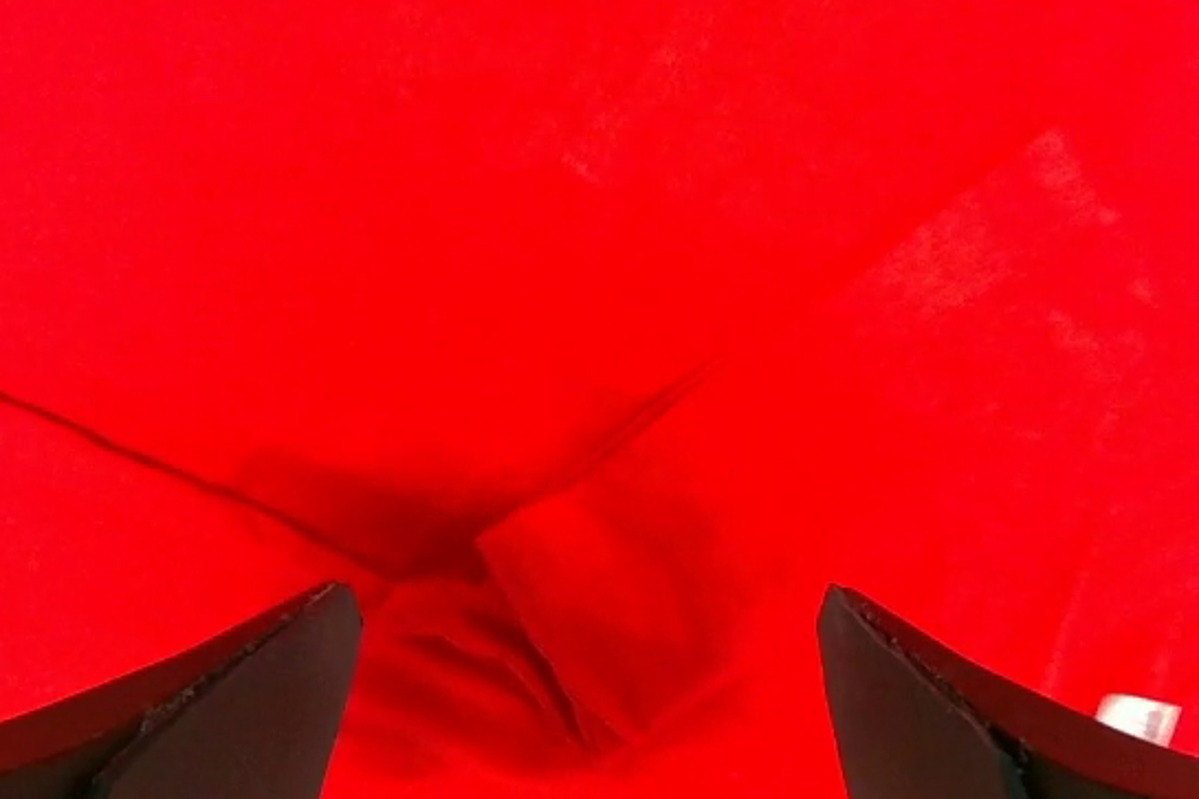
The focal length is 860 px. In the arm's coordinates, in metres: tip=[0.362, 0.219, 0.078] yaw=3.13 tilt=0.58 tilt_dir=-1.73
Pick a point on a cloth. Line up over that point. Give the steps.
Cloth: at (557, 632)
Where the gripper would land: (572, 507)
Offset right in the picture ≈ -0.005 m
Offset up in the picture ≈ -0.026 m
Picture right, in the arm's axes = (cos(yaw), sin(yaw)) = (cos(3.13), sin(3.13)) = (-1.000, 0.012)
Picture up, in the arm's axes = (-sin(yaw), cos(yaw)) = (-0.012, -1.000)
Move = offset right · picture right + offset up · picture up = -0.005 · (-1.000, 0.012) + (-0.026) · (-0.012, -1.000) = (0.005, 0.026) m
Target = tip + move = (0.362, 0.219) + (0.005, 0.026) = (0.367, 0.245) m
Distance to move = √(0.005² + 0.026²) = 0.026 m
Already lined up (within 0.02 m)? 0.026 ≥ 0.02, so no
